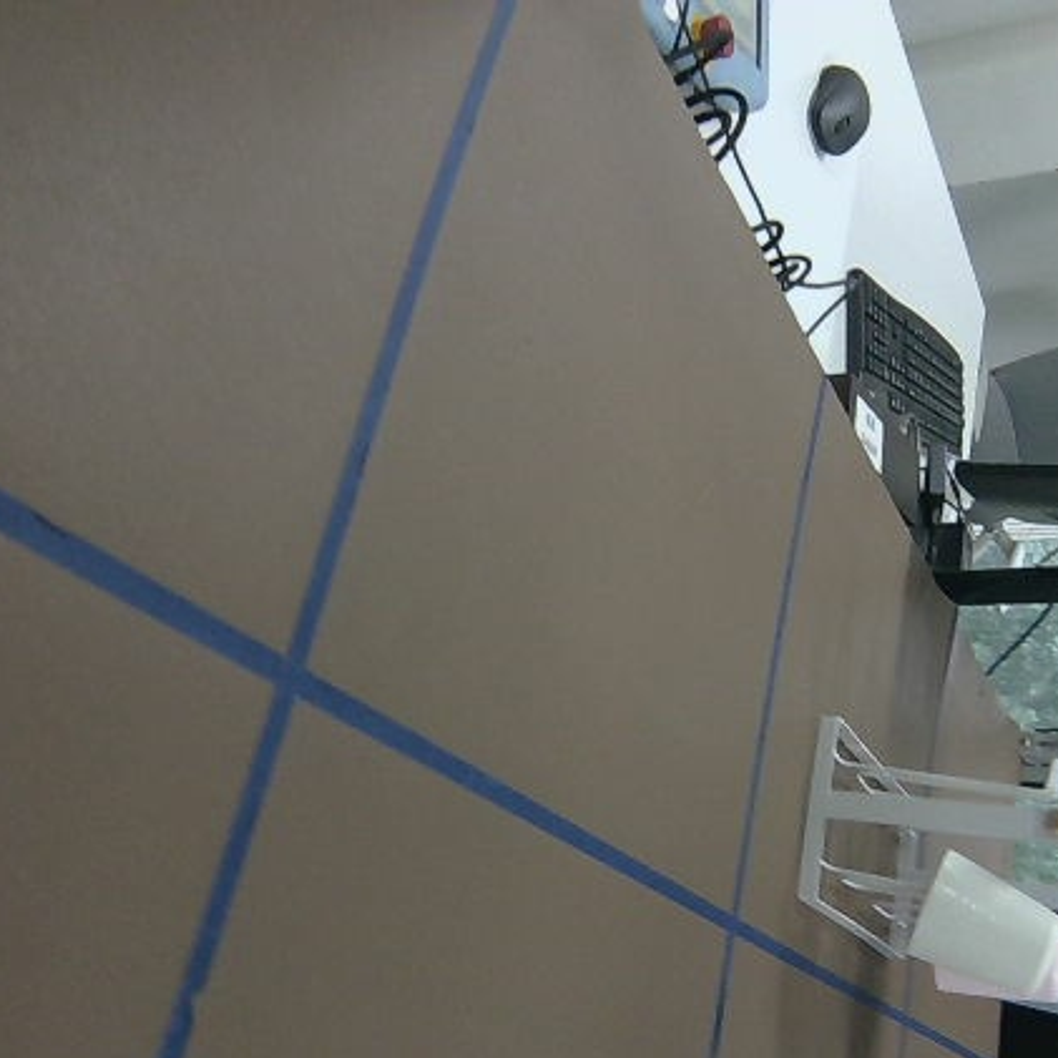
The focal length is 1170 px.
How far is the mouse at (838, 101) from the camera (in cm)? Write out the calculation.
Physical span ≈ 8.6 cm
Edge pixels: (838, 66), (838, 154)
Span in the image = 154 - 66 = 88 px
Depth = focal length × physical span / span in the image = 1170 × 8.6 / 88 = 114.3 cm
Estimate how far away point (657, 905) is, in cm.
61.7
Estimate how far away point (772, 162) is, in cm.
104.0
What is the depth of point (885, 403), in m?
1.28
